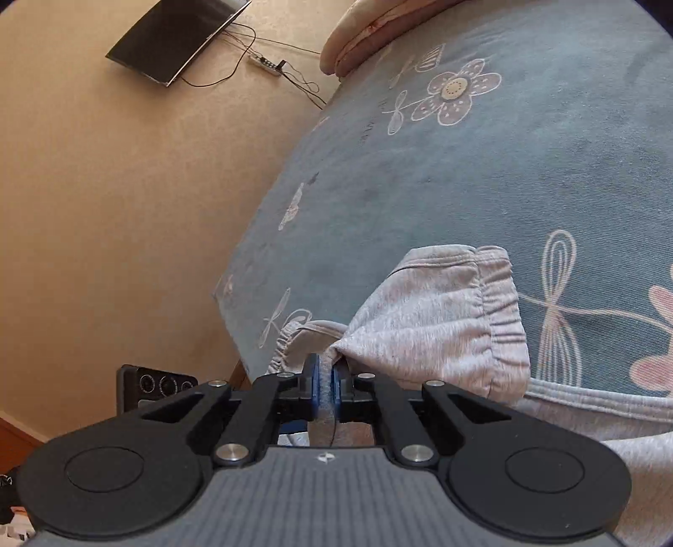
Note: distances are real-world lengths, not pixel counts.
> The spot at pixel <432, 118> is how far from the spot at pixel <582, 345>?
Somewhere around 39 cm.
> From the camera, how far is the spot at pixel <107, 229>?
It's 125 cm away.
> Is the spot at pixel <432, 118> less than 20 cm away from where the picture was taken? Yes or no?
no
